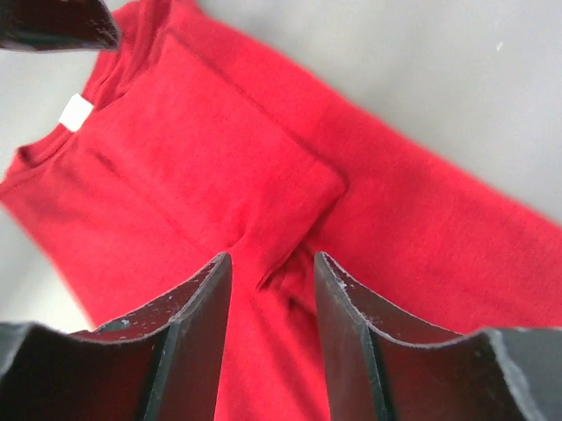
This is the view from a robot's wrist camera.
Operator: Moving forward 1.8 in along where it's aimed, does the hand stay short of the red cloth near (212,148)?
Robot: yes
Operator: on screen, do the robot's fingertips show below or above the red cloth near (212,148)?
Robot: below
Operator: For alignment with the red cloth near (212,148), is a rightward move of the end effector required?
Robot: no
